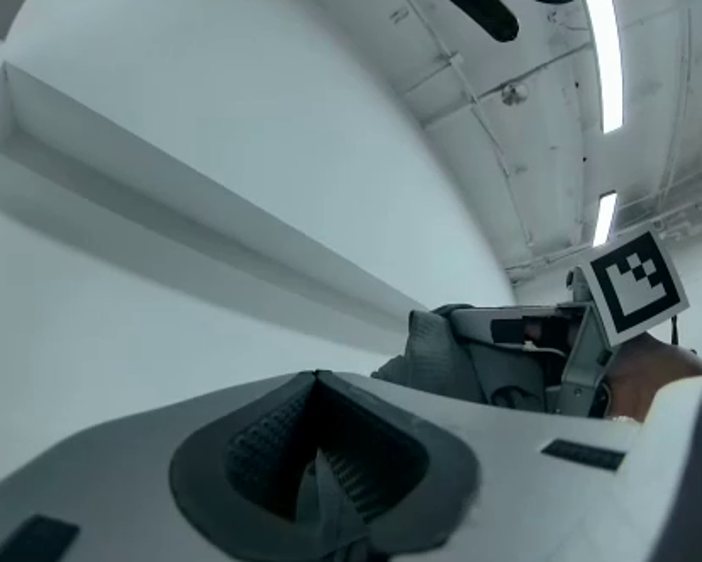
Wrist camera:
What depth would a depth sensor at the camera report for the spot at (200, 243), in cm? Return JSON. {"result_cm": 43.4}
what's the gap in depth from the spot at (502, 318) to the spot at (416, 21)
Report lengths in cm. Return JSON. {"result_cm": 89.7}
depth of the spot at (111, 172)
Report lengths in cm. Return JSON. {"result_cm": 29.2}
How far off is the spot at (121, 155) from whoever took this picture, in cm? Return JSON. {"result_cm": 26.4}
